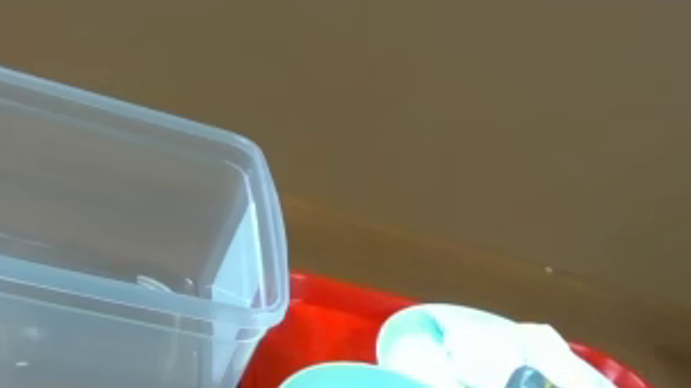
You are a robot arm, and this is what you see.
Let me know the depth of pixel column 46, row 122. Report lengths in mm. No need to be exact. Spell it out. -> four hundred millimetres
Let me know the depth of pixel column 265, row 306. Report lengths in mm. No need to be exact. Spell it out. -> two hundred seventy-nine millimetres
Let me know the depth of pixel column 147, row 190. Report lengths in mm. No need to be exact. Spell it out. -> four hundred twenty-four millimetres
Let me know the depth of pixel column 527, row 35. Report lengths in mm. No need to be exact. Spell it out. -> six hundred seven millimetres
